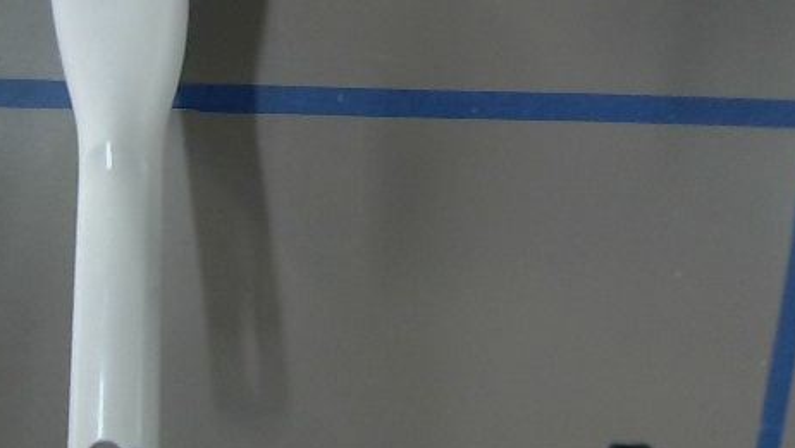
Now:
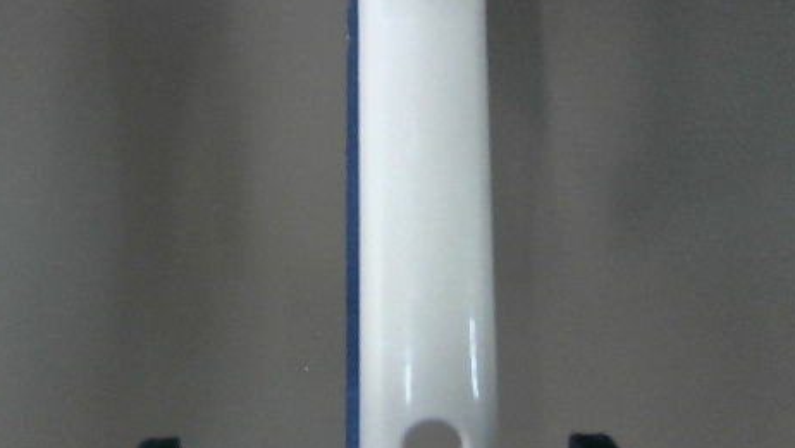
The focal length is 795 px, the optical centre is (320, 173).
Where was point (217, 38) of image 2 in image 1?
[24, 158]
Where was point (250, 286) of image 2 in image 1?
[52, 337]
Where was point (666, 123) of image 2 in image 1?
[353, 227]
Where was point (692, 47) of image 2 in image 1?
[369, 174]
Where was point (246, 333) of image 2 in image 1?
[50, 371]
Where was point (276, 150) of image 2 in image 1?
[69, 239]
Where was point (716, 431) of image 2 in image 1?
out of view
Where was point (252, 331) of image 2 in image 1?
[54, 370]
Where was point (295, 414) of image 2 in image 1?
hidden
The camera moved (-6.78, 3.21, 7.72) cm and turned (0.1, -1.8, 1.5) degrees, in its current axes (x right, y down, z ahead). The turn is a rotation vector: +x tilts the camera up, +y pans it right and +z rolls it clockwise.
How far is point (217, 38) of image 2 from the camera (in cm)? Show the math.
Match in image 1: (24, 158)
Lens distortion: small
Without the rotation = (24, 158) rotated by (-0.1, 1.8, -1.5) degrees = (52, 167)
Disparity in x = 52 - 217 = -165 px
Pixels from centre = 52 - 320 = -268 px
Depth = (focal length * move right - pixels from centre * move ahead) / disparity = (795 * (-6.78) - (-268) * 7.72) / (-165) = (-5390.1 - (-2068.96)) / (-165) = -3321.14 / (-165) = 20.1 cm
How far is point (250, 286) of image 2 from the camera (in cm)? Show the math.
Match in image 1: (52, 337)
Lens distortion: small
Without the rotation = (52, 337) rotated by (-0.1, 1.8, -1.5) degrees = (84, 343)
Disparity in x = 84 - 250 = -166 px
Pixels from centre = 84 - 320 = -236 px
Depth = (focal length * move right - pixels from centre * move ahead) / disparity = (795 * (-6.78) - (-236) * 7.72) / (-166) = (-5390.1 - (-1821.92)) / (-166) = -3568.18 / (-166) = 21.5 cm
